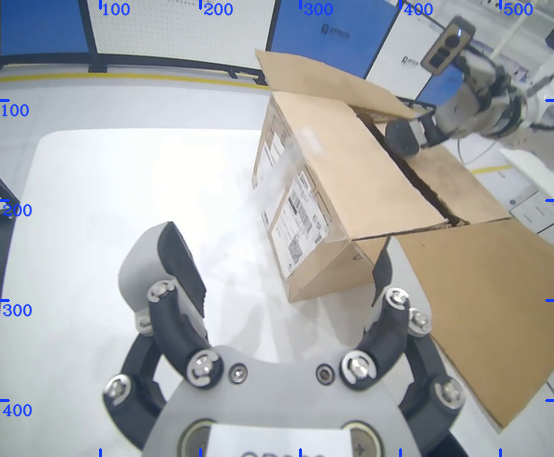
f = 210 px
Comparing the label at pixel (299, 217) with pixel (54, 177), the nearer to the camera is the label at pixel (299, 217).
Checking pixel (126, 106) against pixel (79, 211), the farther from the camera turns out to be pixel (126, 106).
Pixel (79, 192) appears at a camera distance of 28 centimeters.
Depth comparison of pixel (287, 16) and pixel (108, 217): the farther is pixel (287, 16).
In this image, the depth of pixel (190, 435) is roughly 5 centimeters.
